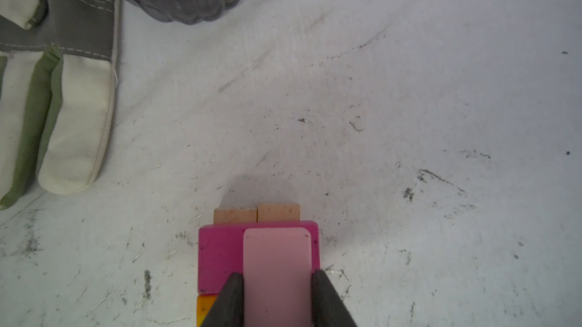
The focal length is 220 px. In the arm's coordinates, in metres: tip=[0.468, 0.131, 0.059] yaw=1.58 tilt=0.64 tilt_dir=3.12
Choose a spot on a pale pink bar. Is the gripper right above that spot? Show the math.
Pale pink bar: pixel (276, 252)
Where the gripper would land: (272, 281)
Gap right in the image ≈ 0.002 m
Gap up in the image ≈ 0.012 m
Image right, in the arm's axes = (cos(yaw), sin(yaw)) = (cos(1.58), sin(1.58)) = (-0.009, 1.000)
Image up, in the arm's axes = (-sin(yaw), cos(yaw)) = (-1.000, -0.009)
Move = gap right * image right + gap up * image up = 0.002 * (-0.009, 1.000) + 0.012 * (-1.000, -0.009) = (-0.012, 0.002) m
New position = tip + move = (0.468, 0.131) + (-0.012, 0.002) = (0.456, 0.133) m
Length of the move = sqrt((-0.012)^2 + 0.002^2) = 0.012 m
Lined up (within 0.02 m)? 0.012 < 0.02, so yes
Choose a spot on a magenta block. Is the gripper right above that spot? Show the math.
Magenta block: pixel (219, 255)
Where the gripper would land: (272, 281)
Gap right in the image ≈ -0.026 m
Gap up in the image ≈ 0.008 m
Image right, in the arm's axes = (cos(yaw), sin(yaw)) = (cos(1.58), sin(1.58)) = (-0.009, 1.000)
Image up, in the arm's axes = (-sin(yaw), cos(yaw)) = (-1.000, -0.009)
Move = gap right * image right + gap up * image up = -0.026 * (-0.009, 1.000) + 0.008 * (-1.000, -0.009) = (-0.008, -0.026) m
New position = tip + move = (0.468, 0.131) + (-0.008, -0.026) = (0.460, 0.105) m
Length of the move = sqrt((-0.008)^2 + (-0.026)^2) = 0.027 m
Lined up (within 0.02 m)? 0.027 >= 0.02, so no
